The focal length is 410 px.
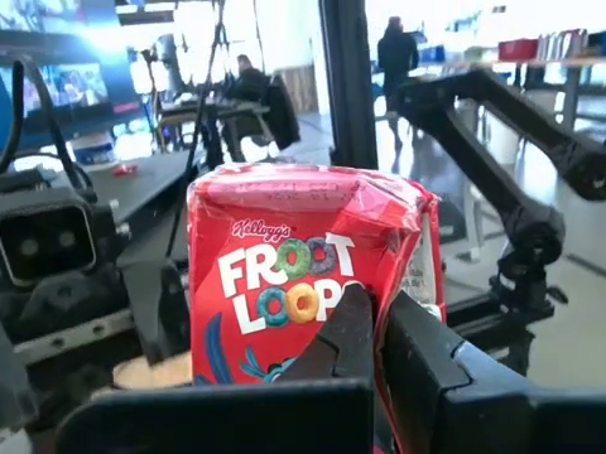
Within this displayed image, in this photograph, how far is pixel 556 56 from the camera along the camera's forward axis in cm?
301.1

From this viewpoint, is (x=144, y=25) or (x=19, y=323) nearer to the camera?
(x=19, y=323)

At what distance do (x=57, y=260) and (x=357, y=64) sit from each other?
0.294 m

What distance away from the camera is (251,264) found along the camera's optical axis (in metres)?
0.115

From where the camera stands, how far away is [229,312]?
0.115 meters

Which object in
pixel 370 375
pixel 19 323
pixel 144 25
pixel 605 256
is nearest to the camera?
pixel 370 375

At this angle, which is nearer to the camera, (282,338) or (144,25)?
(282,338)

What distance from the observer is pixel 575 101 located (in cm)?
322.7

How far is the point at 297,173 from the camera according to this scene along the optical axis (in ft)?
0.382

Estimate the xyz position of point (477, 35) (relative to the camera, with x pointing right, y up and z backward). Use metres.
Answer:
(1.679, 1.833, -3.780)

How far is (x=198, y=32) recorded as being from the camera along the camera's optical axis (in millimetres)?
3602

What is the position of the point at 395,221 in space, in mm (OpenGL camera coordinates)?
(24, 1, -102)

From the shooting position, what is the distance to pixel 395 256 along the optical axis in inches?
3.94

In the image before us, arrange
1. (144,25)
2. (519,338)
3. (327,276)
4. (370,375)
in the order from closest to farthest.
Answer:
(370,375)
(327,276)
(519,338)
(144,25)

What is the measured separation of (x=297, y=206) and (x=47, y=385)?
213mm

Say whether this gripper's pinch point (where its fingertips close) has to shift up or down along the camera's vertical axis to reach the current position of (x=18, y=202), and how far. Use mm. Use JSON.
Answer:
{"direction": "up", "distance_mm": 34}

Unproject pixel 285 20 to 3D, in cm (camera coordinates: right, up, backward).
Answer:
(-15.1, 194.3, -388.4)

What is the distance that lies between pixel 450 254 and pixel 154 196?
1.209 m

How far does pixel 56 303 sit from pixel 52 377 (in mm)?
42

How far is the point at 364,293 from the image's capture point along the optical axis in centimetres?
10.0

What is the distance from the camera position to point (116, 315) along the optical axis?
0.823 feet

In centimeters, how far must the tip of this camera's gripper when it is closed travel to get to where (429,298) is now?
1.8

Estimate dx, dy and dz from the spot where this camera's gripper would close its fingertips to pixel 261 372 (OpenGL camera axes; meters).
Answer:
(-0.031, -0.019, -0.003)

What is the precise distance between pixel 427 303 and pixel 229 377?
0.194 feet

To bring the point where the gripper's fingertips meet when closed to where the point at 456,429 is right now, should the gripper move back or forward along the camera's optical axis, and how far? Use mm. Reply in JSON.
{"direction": "back", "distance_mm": 55}

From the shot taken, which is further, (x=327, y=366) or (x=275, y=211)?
(x=275, y=211)

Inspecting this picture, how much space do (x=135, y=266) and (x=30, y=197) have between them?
7.1 cm
